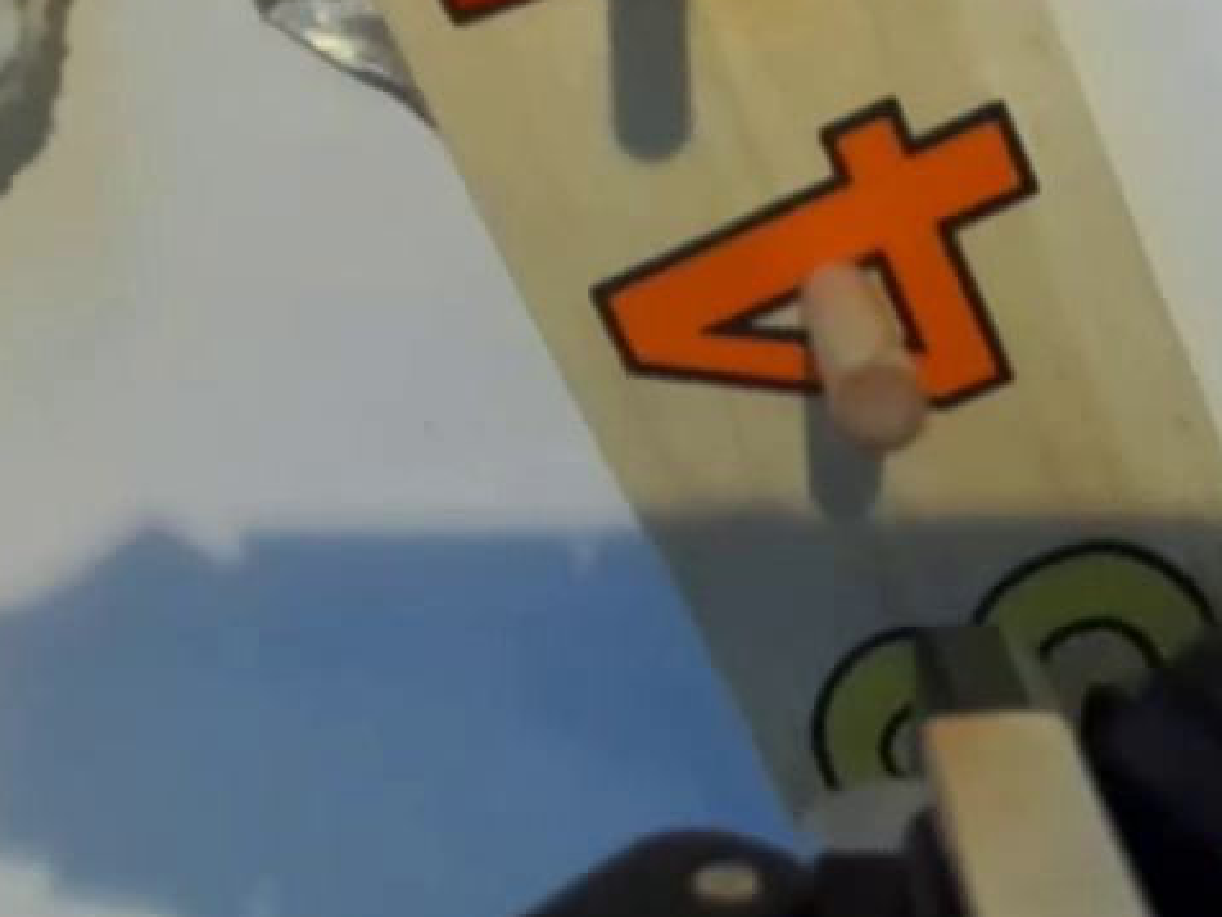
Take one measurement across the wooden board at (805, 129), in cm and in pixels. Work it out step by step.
Physical size ≈ 5.3 cm
Endpoints: (509, 268), (1048, 16)
Size in pixels = √((1048 - 509)² + (268 - 16)²) = 595 px
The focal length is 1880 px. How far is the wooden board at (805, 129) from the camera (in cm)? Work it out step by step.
Depth = focal length × physical size / size in pixels = 1880 × 5.3 / 595 = 16.7 cm
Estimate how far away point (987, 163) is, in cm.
16.7
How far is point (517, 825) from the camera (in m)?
0.203
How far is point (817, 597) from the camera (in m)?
0.180
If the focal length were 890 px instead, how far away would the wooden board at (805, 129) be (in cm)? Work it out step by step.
Depth = focal length × physical size / size in pixels = 890 × 5.3 / 595 = 7.9 cm
